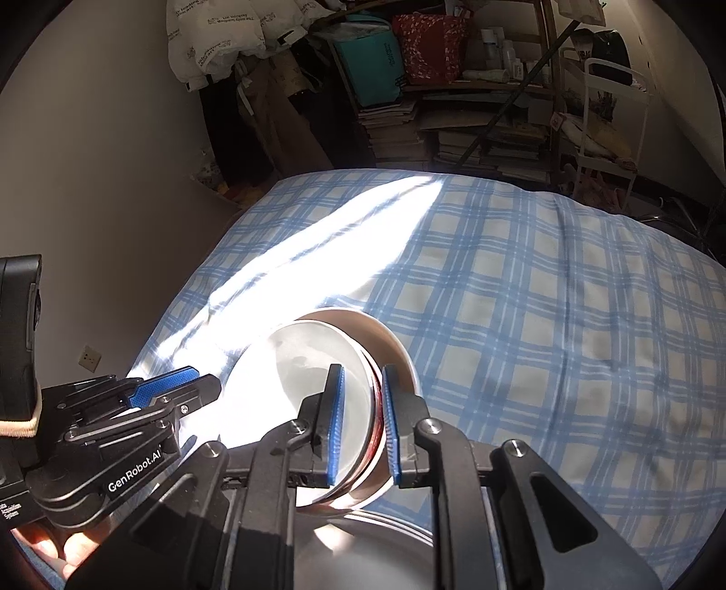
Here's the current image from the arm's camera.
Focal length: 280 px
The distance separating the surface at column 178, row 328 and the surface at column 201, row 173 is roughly 831 millimeters.
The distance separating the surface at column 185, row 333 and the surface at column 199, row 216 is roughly 913 millimeters.
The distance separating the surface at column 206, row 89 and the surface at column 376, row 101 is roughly 584 millimeters.
